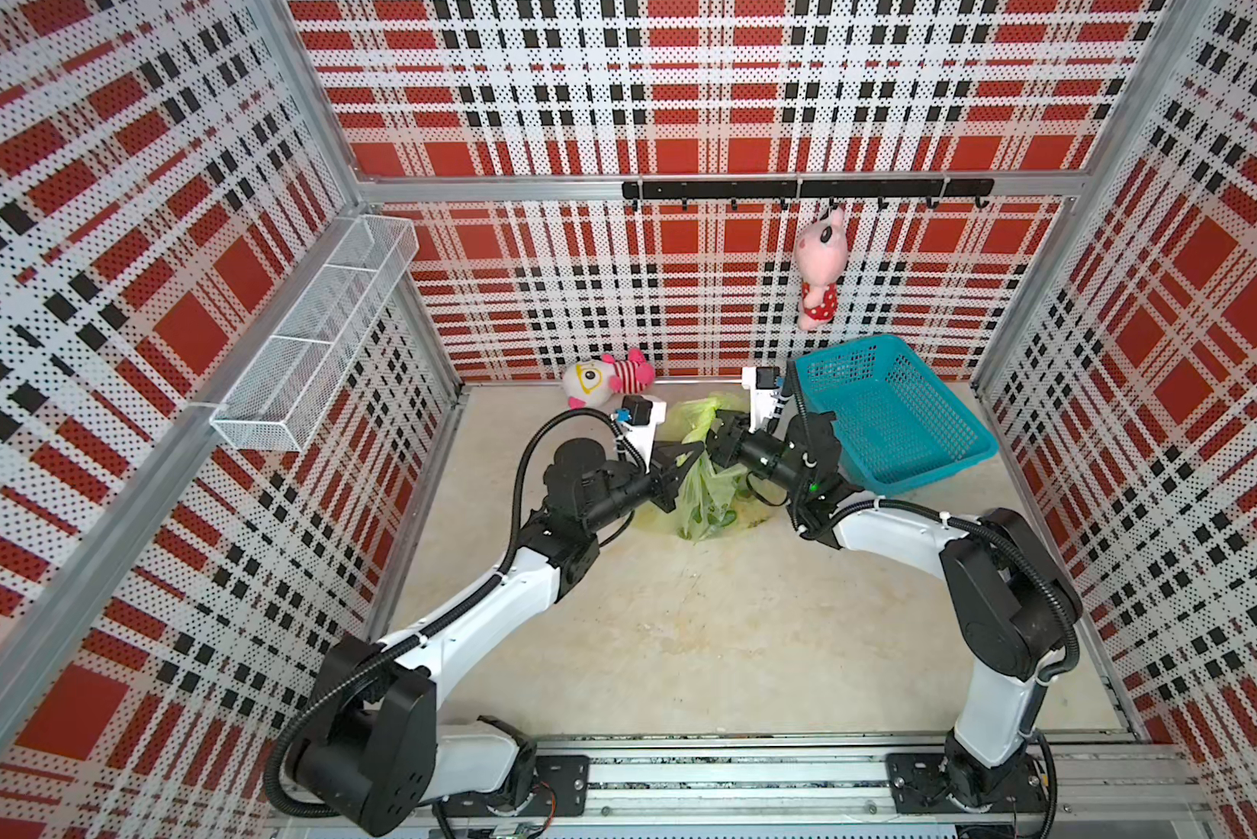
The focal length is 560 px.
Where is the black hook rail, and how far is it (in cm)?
(929, 190), 89.4 cm
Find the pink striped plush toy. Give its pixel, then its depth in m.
(630, 377), 1.166 m
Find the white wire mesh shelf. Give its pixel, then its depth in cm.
(277, 404), 69.5 cm
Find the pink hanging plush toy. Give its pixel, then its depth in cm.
(819, 249), 92.1 cm
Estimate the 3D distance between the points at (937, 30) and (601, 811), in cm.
113.8
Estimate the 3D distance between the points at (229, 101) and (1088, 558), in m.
1.417
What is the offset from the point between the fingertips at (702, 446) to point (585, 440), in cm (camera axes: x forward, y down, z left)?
-13.3, -0.9, 13.5
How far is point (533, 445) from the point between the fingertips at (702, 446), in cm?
22.3
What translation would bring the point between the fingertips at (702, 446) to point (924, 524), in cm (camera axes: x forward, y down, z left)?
-19.0, 7.7, -22.5
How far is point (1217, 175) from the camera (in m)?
0.714
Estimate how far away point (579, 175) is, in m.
0.919
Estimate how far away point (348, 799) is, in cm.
41.4
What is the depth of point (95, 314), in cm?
53.5
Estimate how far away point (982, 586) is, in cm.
49.3
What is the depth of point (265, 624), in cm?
73.4
